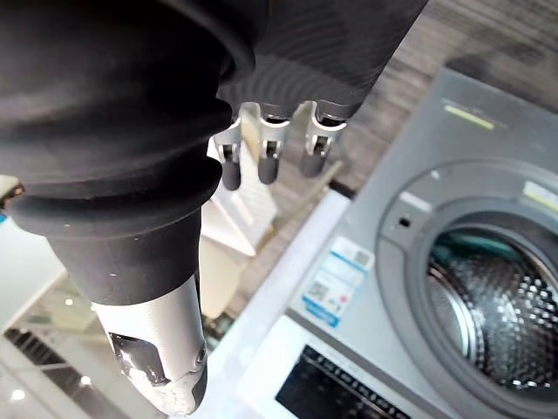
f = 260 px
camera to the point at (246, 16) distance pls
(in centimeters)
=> Approximately 5.1 centimeters.
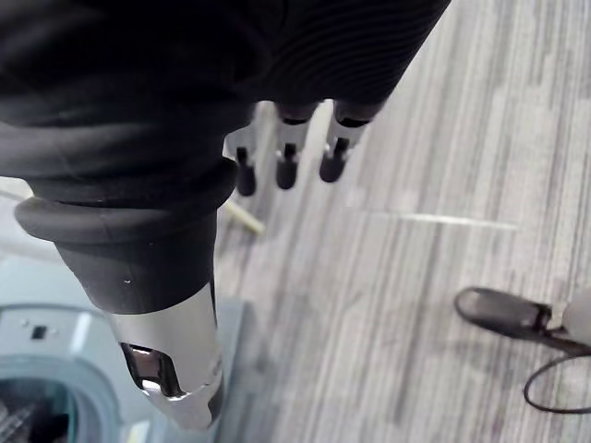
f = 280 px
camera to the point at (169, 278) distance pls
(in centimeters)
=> Approximately 6.3 centimeters.
